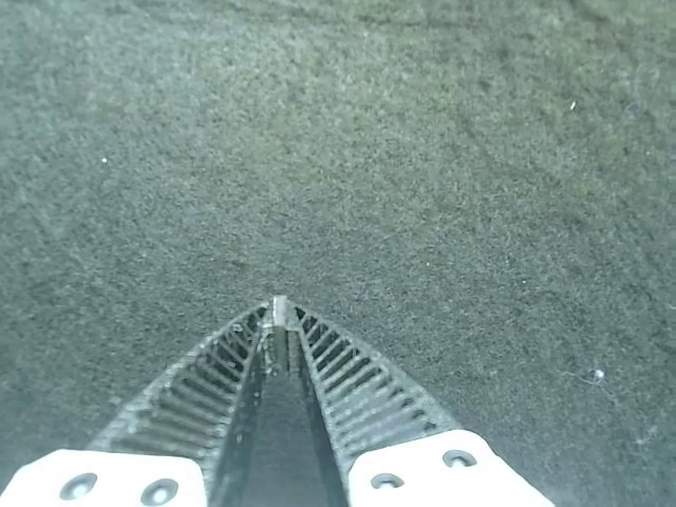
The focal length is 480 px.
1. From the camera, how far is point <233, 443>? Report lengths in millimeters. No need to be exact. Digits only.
92
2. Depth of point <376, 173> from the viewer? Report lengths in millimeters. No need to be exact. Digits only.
189
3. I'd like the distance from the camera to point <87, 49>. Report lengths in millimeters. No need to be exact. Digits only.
187
